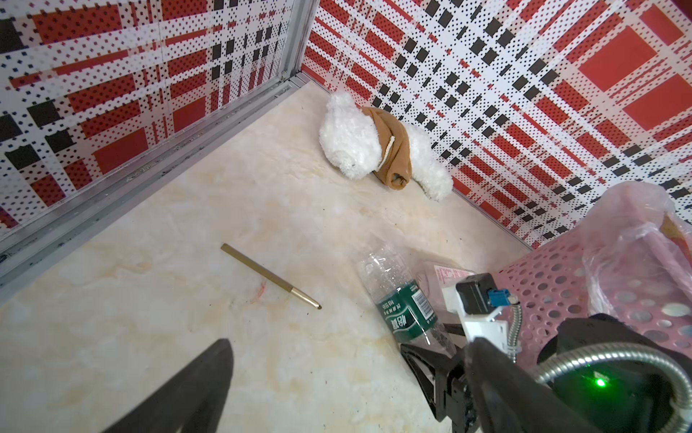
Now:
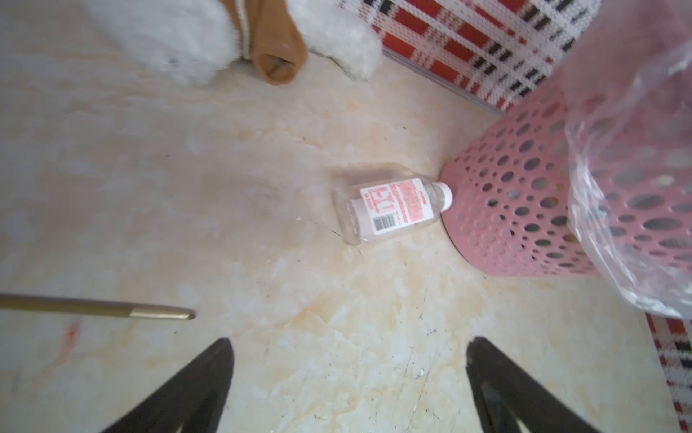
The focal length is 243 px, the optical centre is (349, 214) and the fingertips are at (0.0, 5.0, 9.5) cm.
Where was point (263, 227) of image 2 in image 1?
[366, 268]
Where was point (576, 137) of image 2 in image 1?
[590, 265]
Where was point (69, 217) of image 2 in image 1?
[273, 224]
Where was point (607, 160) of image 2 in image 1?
[611, 283]
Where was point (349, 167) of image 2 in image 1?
[421, 251]
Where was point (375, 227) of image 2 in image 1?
[442, 293]
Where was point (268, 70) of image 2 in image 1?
[391, 180]
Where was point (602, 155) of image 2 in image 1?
[608, 280]
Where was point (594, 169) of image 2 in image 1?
[604, 288]
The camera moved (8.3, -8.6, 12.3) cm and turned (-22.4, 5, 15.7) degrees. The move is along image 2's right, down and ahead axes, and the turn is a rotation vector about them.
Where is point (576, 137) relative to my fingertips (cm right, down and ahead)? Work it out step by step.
Match in image 1: (590, 265)
Lens distortion: small, but non-square pixels can throw off triangulation
Depth ≈ 19.7 cm
Right of the camera ≈ 18.4 cm
Down from the camera ≈ -5.8 cm
Offset = (right, down, depth) - fingertips = (18.4, -5.8, 19.7) - (0.0, 5.0, 9.5) = (18.4, -10.8, 10.2) cm
Is that point where the fingertips would close? no
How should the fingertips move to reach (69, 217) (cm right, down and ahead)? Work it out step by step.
Match in image 1: (273, 224)
Lens distortion: small
Corrected for the turn = (273, 224) rotated by (22.4, -5, -15.7) degrees = (237, 151)
Parallax in x = 237 - 69 = 168 px
Pixels from centre = 237 - 349 = -112 px
Depth = (focal length · move right - pixels from centre · move ahead) / parallax = (243 · 8.3 - (-112) · 12.3) / 168 = (2016.9 - (-1377.6)) / 168 = 3394.5 / 168 = 20.2 cm
Right of the camera = (x - centre x) · depth / focal length = (69 - 349) · 20.2 / 243 = -23.3 cm
Down from the camera = (y - centre y) · depth / focal length = (217 - 214) · 20.2 / 243 = 0.2 cm
Offset = (right, down, depth) - fingertips = (-23.3, 0.2, 20.2) - (0.0, 5.0, 9.5) = (-23.3, -4.8, 10.7) cm
Is that point where the fingertips would close? no
